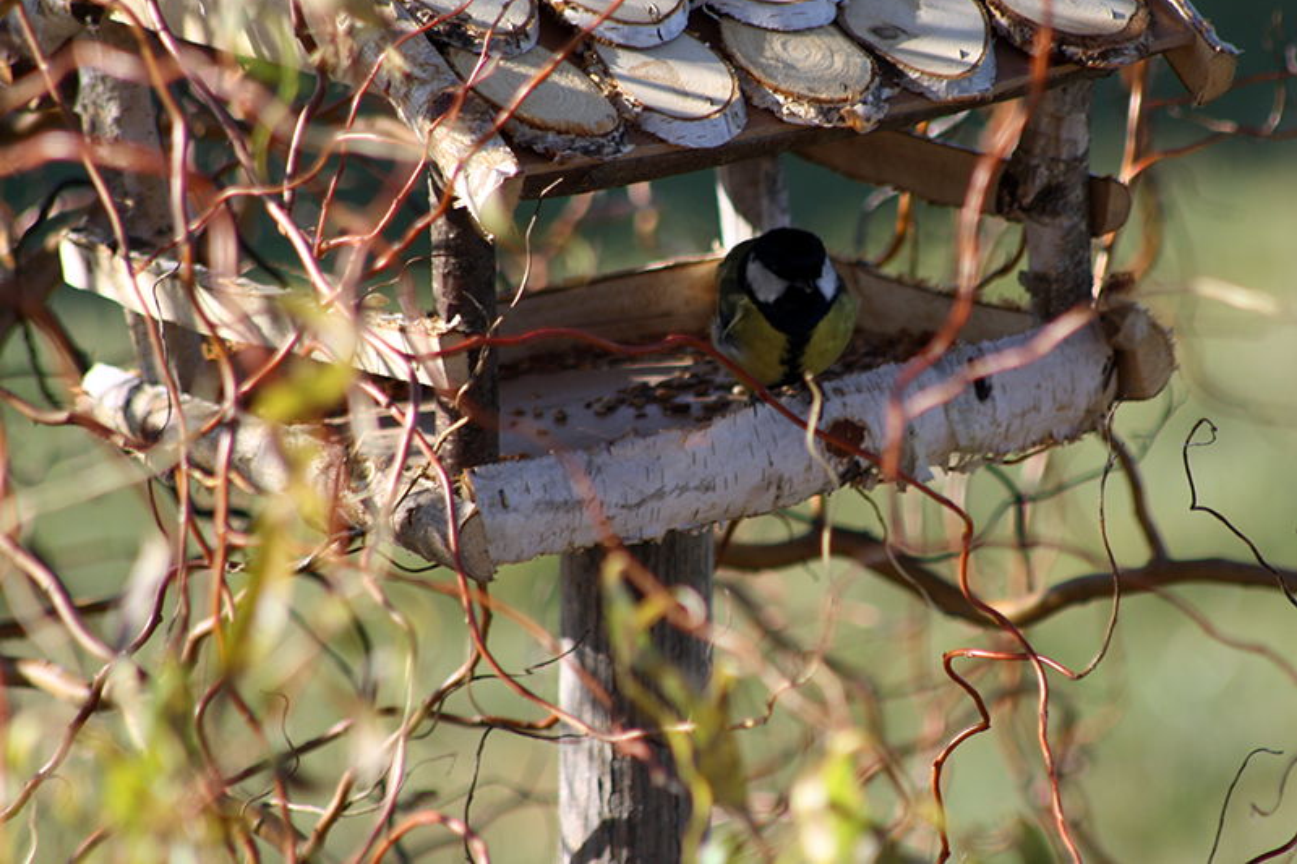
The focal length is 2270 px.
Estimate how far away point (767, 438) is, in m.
0.921
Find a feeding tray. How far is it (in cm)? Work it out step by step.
Location: (672, 399)
Edges: (72, 278), (1158, 383)
Span in pixels = sqrt((1158 - 72)^2 + (383 - 278)^2) = 1091 px
Actual span: about 46.0 cm
Depth = focal length * actual span / span in pixels = 2270 * 46.0 / 1091 = 95.7 cm
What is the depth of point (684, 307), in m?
1.119
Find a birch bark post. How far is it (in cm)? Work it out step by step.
Location: (136, 200)
Edges: (101, 25), (179, 388)
Span in pixels = sqrt((179 - 101)^2 + (388 - 25)^2) = 371 px
Actual span: about 16.2 cm
Depth = focal length * actual span / span in pixels = 2270 * 16.2 / 371 = 99.1 cm
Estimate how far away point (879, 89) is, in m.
0.900
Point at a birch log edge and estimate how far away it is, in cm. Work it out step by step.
Location: (780, 453)
Edges: (479, 521), (1106, 380)
Span in pixels = sqrt((1106 - 479)^2 + (521 - 380)^2) = 643 px
Actual span: about 25.9 cm
Depth = focal length * actual span / span in pixels = 2270 * 25.9 / 643 = 91.4 cm
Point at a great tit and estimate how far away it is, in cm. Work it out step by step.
Location: (782, 307)
Edges: (770, 230), (791, 381)
Span in pixels = sqrt((791 - 770)^2 + (381 - 230)^2) = 152 px
Actual span: about 6.8 cm
Depth = focal length * actual span / span in pixels = 2270 * 6.8 / 152 = 101.6 cm
